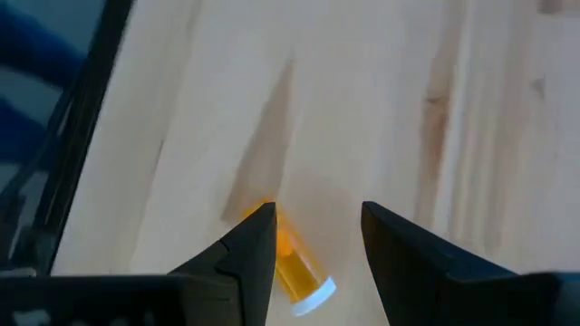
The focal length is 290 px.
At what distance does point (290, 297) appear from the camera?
0.545 feet

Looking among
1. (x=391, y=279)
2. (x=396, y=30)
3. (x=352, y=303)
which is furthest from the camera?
(x=396, y=30)

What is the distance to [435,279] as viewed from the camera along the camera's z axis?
60mm

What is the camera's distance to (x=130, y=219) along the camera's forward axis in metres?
0.186

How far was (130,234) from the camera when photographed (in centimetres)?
18.5

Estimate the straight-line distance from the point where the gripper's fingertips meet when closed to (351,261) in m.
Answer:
0.078

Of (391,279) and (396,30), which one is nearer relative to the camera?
(391,279)

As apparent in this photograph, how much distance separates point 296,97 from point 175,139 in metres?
0.084

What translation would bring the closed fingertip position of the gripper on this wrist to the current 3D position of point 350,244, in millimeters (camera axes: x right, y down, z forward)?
(22, 30, 65)

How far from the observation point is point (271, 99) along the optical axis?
0.626ft

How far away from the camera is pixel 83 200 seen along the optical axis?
19.0 cm

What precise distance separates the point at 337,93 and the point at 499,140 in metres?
0.102

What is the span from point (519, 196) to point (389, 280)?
138mm

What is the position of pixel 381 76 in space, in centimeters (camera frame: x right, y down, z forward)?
(5.5, -5.6, 18.7)

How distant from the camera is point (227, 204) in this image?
0.601ft

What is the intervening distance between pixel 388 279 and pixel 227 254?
0.047 meters

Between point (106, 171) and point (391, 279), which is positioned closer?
point (391, 279)

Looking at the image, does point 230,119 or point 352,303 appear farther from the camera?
point 230,119

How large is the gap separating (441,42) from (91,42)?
0.240 metres

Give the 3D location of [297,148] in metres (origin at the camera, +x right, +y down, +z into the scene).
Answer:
(0.001, -0.009, 0.185)

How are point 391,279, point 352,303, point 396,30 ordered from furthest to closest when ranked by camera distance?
1. point 396,30
2. point 352,303
3. point 391,279

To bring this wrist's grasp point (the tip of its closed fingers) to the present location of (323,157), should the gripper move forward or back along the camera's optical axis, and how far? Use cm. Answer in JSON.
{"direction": "forward", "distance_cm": 7.4}

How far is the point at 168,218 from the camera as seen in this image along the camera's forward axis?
0.184 meters

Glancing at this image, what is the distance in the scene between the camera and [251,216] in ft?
0.300

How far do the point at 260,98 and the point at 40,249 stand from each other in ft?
0.548

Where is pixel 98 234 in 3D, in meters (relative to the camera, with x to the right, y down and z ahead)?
(-0.127, 0.046, 0.186)

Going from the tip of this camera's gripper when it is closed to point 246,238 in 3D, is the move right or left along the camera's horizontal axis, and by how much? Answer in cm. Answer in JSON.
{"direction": "left", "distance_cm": 2.3}
